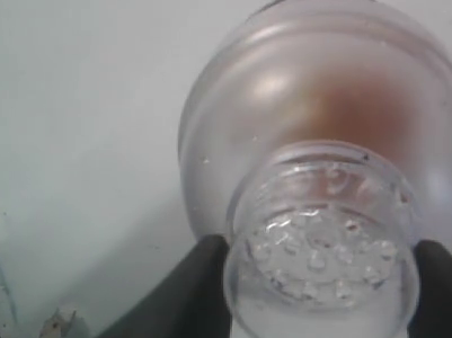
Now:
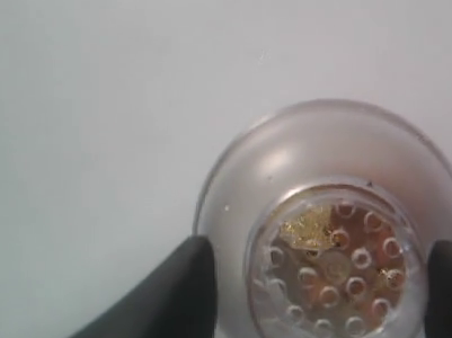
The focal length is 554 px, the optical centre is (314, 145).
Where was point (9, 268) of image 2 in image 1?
[14, 145]
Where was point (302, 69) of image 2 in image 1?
out of view
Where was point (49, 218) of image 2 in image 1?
[47, 98]
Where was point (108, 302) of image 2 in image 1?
[109, 173]
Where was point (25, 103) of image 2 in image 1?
out of view
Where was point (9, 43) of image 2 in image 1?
out of view
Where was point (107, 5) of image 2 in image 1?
out of view
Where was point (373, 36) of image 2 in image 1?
out of view
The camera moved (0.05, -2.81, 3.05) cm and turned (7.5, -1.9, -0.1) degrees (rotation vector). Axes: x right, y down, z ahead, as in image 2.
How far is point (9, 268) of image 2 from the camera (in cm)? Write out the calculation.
In image 1: (14, 145)
Lens distortion: small
With the camera's turn undone = (14, 145) rotated by (-7.5, 1.9, 0.1) degrees = (35, 217)
Shift in y = 217 − 268 = -51 px
Pixels from centre = 217 − 145 = 72 px
Depth = (focal length × move down − pixels from centre × move ahead) / shift = (554 × (-2.81) − 72 × 3.05) / (-51) = (-1556.74 − 219.6) / (-51) = -1776.34 / (-51) = 34.8 cm
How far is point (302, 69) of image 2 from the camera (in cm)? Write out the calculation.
In image 1: out of view, so can't triangulate
Depth by eye ≈ 35.7 cm
